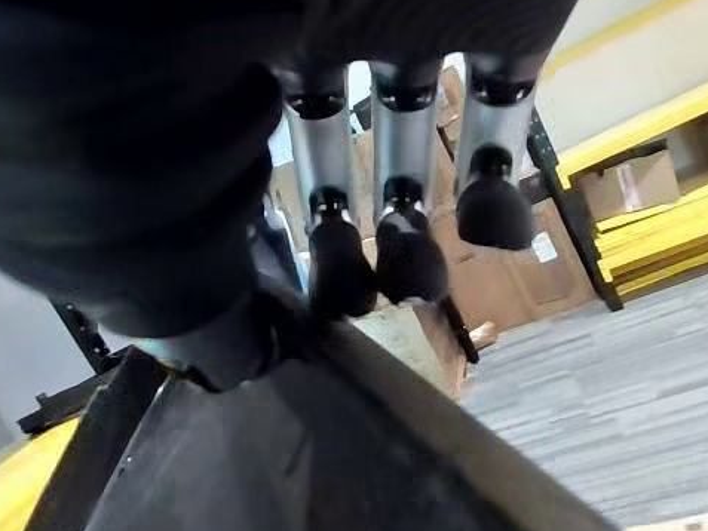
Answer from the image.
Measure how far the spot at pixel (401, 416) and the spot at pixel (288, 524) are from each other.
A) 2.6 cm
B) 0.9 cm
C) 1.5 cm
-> A
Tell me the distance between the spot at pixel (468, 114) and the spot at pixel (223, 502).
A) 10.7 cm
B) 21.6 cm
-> A
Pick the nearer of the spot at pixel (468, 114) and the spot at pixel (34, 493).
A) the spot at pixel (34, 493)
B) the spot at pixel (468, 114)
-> B
